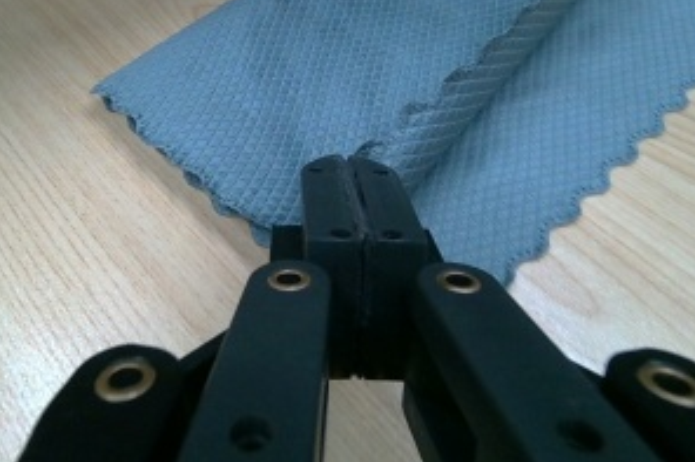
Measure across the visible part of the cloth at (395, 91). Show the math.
Physical span: about 17.1 cm
Edge pixels: (97, 91), (684, 91)
Apparent span = 684 - 97 = 587 px
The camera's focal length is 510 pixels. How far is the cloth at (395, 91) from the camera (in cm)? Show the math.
Distance = focal length * physical span / apparent span = 510 * 17.1 / 587 = 14.9 cm
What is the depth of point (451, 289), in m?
0.07
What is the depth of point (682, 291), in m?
0.11
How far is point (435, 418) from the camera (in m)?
0.07
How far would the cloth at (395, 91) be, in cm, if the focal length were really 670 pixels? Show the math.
Distance = focal length * physical span / apparent span = 670 * 17.1 / 587 = 19.5 cm
